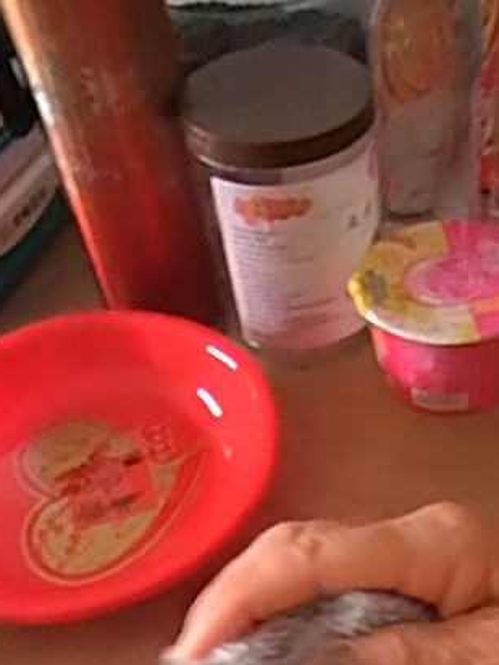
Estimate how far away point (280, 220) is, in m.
0.485
